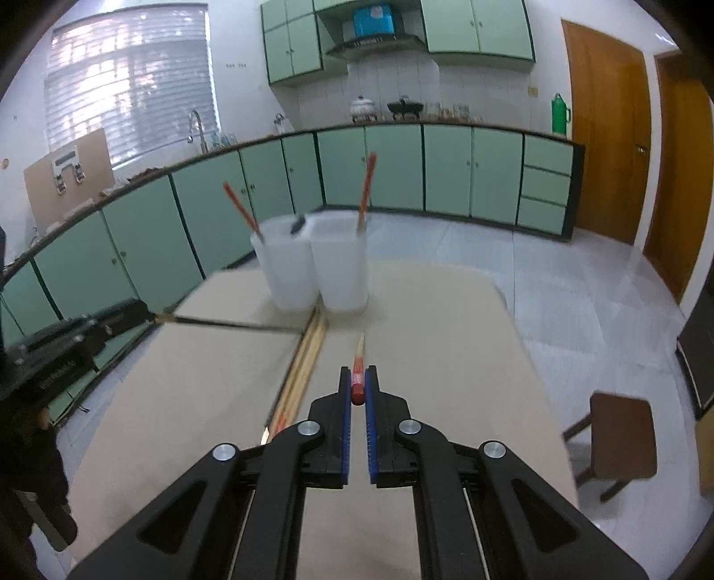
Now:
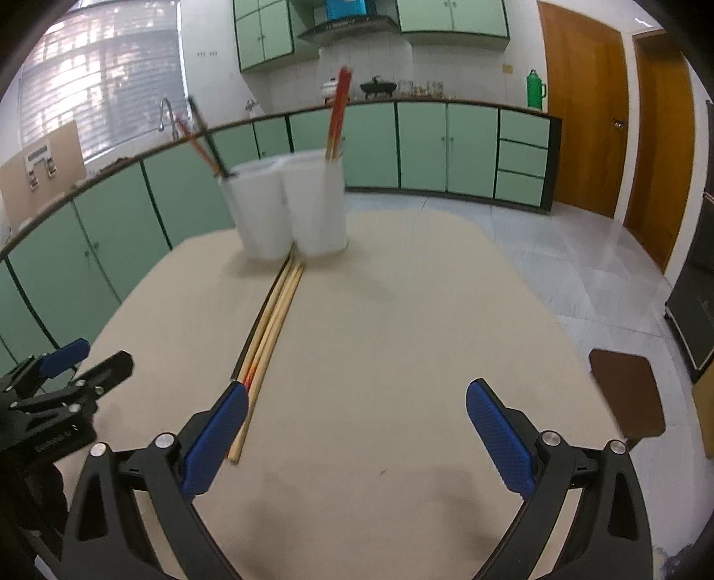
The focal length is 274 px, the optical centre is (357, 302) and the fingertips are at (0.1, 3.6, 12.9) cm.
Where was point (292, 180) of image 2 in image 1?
[320, 249]
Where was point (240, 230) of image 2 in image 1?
[269, 282]
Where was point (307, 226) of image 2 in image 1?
[332, 288]
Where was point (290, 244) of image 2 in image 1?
[315, 297]
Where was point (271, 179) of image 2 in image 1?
[300, 248]
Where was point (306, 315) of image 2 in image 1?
[328, 374]
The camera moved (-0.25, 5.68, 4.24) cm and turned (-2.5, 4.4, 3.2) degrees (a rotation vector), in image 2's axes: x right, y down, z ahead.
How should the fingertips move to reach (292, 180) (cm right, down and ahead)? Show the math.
In image 1: (320, 249)
Lens distortion: too large to triangulate
Estimated depth ≈ 27.0 cm
Right of the camera ≈ -7.0 cm
Down from the camera ≈ -13.2 cm
Offset = (right, down, depth) - fingertips = (-7.0, -13.2, 27.0) - (0.1, 3.6, 12.9) = (-7.1, -16.8, 14.1) cm
Between the fingers? no
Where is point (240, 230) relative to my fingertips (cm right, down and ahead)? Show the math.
In image 1: (269, 282)
Lens distortion: too large to triangulate
Estimated depth ≈ 31.3 cm
Right of the camera ≈ -14.7 cm
Down from the camera ≈ -9.0 cm
Offset = (right, down, depth) - fingertips = (-14.7, -9.0, 31.3) - (0.1, 3.6, 12.9) = (-14.8, -12.6, 18.4) cm
Between the fingers? no
